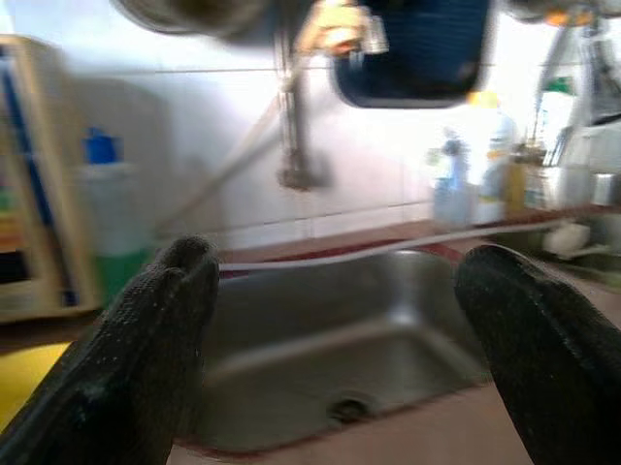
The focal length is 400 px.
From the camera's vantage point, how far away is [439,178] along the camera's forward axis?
0.632 metres

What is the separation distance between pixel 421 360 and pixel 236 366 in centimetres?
27.7

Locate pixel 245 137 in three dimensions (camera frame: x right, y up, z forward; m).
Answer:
(-0.105, 0.146, 0.595)

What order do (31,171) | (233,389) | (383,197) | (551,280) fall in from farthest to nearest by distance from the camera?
(383,197) > (233,389) > (31,171) > (551,280)

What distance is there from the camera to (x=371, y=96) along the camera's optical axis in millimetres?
614

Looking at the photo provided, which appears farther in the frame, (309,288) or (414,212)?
(414,212)

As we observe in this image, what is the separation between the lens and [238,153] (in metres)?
0.597

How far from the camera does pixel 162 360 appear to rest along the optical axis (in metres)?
0.068

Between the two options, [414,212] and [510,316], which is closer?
[510,316]

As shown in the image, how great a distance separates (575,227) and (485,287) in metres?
0.800

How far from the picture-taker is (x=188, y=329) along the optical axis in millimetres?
80

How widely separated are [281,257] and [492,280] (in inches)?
20.54

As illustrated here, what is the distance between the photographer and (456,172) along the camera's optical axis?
0.620 metres

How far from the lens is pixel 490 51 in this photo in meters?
0.696

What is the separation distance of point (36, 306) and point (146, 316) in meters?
0.420

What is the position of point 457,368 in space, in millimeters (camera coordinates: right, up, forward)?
(206, -196, 550)

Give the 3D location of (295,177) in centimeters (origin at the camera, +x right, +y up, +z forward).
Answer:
(-2.9, 8.8, 63.6)

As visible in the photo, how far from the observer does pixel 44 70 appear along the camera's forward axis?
357mm

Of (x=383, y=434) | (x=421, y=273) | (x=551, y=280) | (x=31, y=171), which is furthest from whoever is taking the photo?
(x=421, y=273)

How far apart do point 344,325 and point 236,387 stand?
196mm

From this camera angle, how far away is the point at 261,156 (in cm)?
61.1

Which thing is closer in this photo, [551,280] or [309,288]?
[551,280]

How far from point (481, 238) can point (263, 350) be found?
397 mm
